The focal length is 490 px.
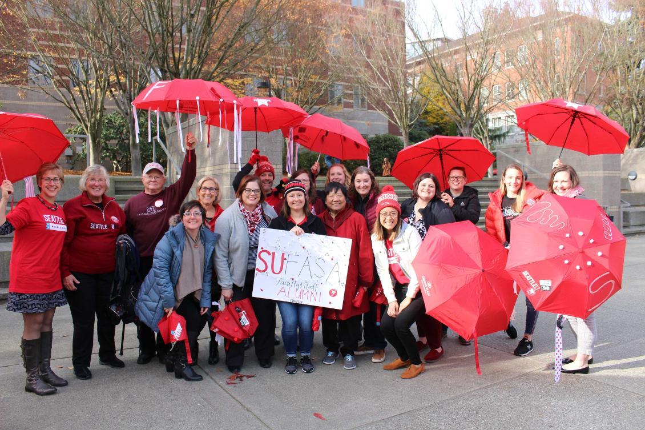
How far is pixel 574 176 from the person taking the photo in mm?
4508

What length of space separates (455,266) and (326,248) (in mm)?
1246

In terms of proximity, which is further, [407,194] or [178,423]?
[407,194]

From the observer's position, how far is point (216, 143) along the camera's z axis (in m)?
9.45

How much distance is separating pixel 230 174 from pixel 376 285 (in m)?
5.02

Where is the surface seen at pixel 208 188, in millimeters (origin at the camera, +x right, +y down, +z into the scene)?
(-1065, -251, 4625)

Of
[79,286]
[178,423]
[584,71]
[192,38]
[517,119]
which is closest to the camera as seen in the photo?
[178,423]

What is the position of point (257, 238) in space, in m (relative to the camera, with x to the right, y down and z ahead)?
(-0.62, 0.22, 4.70)

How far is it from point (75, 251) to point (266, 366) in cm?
198

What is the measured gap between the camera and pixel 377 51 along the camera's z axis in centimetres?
1958

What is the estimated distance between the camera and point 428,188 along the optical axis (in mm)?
4770

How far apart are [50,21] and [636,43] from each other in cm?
2052

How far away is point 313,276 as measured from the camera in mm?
4578

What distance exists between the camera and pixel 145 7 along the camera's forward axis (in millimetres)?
10641

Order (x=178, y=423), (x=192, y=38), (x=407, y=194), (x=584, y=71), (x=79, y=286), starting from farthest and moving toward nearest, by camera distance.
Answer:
1. (x=584, y=71)
2. (x=407, y=194)
3. (x=192, y=38)
4. (x=79, y=286)
5. (x=178, y=423)

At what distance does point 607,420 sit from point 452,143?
3.10 meters

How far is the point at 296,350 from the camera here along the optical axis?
4559 millimetres

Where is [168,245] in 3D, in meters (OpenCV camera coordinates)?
(-1.31, 0.26, 4.21)

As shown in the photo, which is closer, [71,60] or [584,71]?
[71,60]

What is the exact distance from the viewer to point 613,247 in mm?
3520

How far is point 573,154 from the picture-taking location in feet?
45.1

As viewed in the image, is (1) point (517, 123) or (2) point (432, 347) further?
(1) point (517, 123)

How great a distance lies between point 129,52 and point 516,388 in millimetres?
11673
